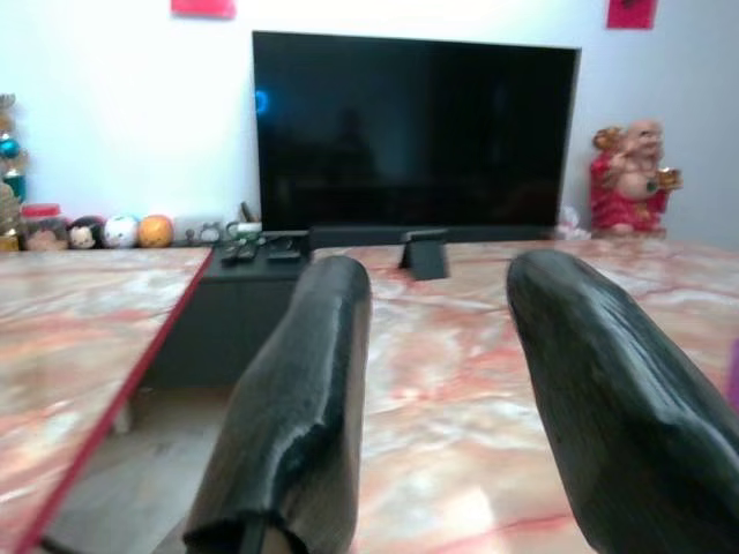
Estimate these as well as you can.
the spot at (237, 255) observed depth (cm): 138.2
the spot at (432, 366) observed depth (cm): 47.9
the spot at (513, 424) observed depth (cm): 38.5
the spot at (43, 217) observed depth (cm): 131.8
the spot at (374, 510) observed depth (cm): 29.9
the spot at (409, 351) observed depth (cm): 51.0
